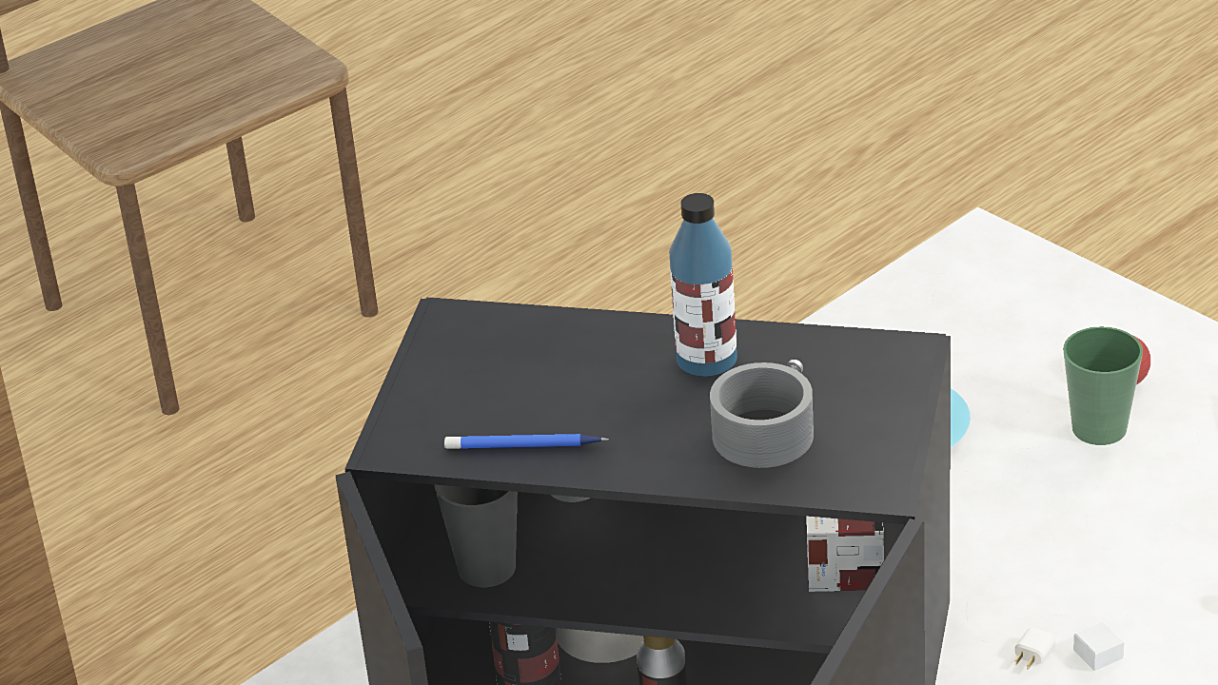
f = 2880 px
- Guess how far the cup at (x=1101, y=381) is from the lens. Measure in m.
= 3.00
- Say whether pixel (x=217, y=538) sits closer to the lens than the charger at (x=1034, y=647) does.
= no
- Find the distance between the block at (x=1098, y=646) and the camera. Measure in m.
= 2.78
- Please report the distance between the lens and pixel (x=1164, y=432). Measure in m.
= 3.07
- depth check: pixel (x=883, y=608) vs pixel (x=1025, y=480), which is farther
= pixel (x=1025, y=480)
